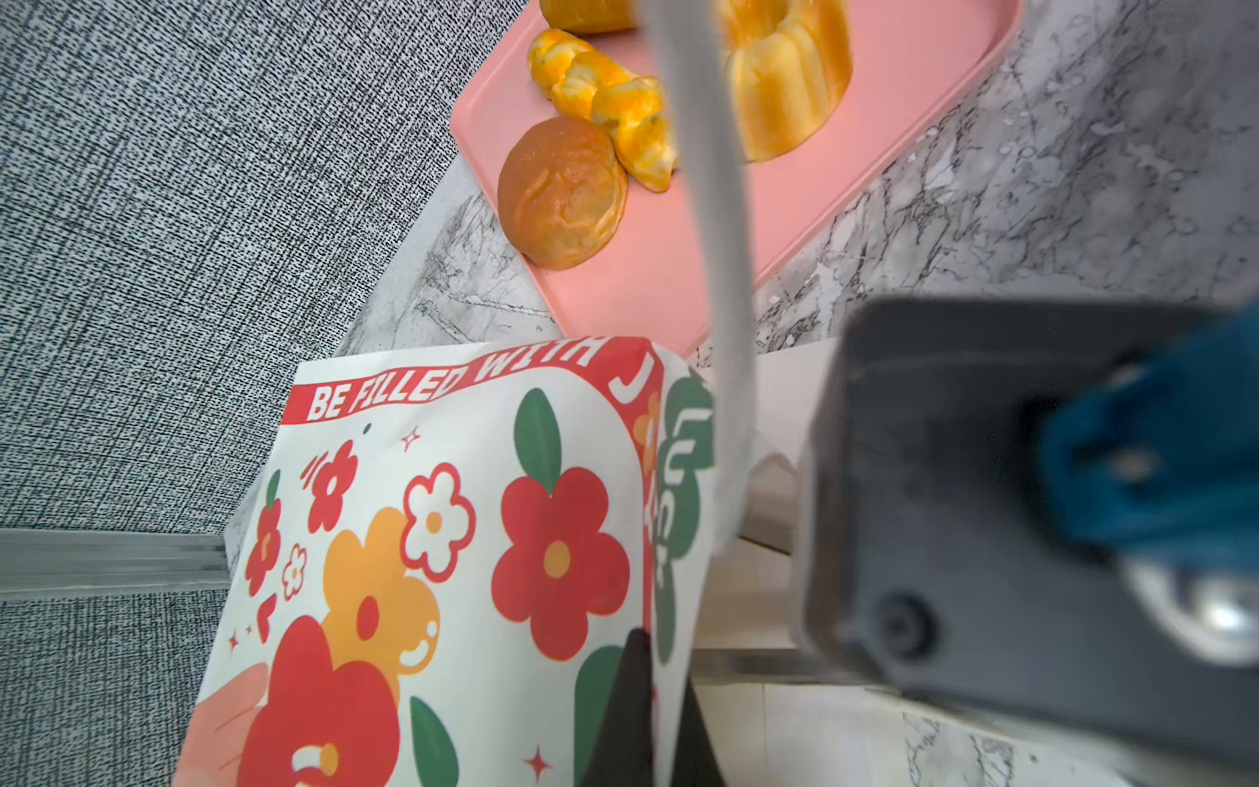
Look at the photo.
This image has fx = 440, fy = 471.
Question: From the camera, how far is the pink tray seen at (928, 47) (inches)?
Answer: 8.6 in

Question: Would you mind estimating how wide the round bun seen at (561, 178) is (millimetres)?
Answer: 85 mm

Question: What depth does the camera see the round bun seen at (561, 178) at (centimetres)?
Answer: 26.7 cm

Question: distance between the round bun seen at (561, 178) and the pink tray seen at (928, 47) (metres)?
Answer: 0.202 m

